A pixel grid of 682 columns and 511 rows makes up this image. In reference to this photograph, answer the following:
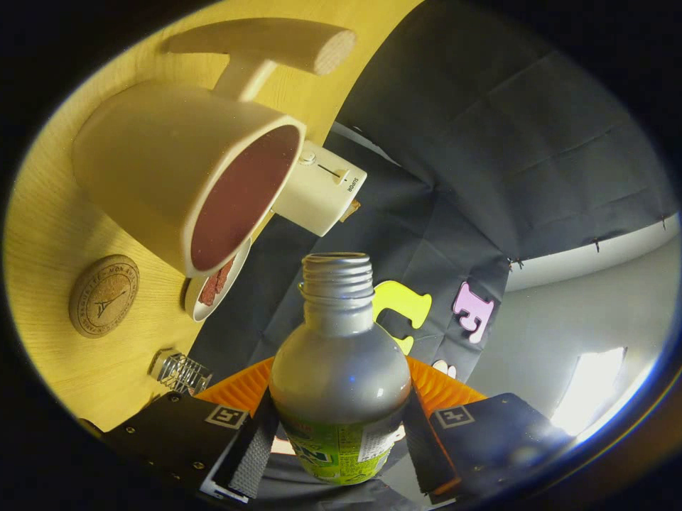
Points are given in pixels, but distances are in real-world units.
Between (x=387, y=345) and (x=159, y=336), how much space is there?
12.38 inches

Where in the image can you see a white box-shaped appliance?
(321, 189)

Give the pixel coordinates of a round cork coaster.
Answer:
(103, 296)

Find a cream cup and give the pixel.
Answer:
(182, 170)

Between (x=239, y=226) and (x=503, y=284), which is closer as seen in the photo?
(x=239, y=226)

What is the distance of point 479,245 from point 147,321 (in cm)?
123.8

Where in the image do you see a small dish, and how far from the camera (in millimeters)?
[217, 284], 349 millimeters

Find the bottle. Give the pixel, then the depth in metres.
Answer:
(339, 370), 0.075 metres

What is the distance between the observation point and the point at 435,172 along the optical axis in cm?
85.0

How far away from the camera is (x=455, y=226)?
3.151ft

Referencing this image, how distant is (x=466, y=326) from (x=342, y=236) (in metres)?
0.74

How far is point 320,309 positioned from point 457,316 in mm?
995

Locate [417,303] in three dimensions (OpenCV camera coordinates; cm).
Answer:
(28.2, 20.1, 81.0)

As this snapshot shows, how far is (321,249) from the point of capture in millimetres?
705

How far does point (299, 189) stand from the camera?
1.251 ft

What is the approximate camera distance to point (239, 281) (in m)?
0.60

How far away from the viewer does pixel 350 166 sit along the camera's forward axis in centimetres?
41.2

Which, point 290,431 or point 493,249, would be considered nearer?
point 290,431

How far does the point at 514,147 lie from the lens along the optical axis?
1.873ft

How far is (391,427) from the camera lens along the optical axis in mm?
77

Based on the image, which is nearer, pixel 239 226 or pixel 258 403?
pixel 258 403

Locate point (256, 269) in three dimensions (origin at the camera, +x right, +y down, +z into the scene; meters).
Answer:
(-0.236, 0.043, 0.622)

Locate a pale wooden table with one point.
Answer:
[55,213]
